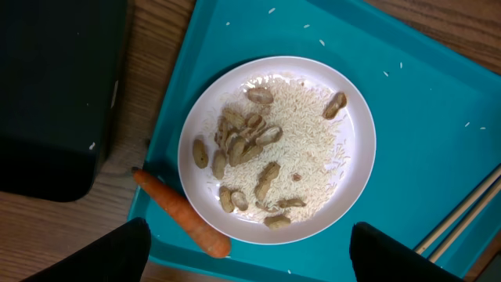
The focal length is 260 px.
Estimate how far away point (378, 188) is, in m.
0.283
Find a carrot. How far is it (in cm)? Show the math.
Pixel: (211, 240)
Edge pixels: (132, 168), (227, 254)
Apparent span = sqrt((227 - 132)^2 + (254 - 168)^2) = 128 px
Physical span: about 12.4 cm
Distance = focal length * physical span / apparent span = 260 * 12.4 / 128 = 25.2 cm
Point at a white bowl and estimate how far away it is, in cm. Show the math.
Pixel: (307, 69)
Edge pixels: (178, 150), (375, 150)
Apparent span = 375 - 178 = 197 px
Physical span: about 18.4 cm
Distance = focal length * physical span / apparent span = 260 * 18.4 / 197 = 24.3 cm
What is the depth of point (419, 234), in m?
0.313
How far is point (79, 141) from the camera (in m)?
0.228
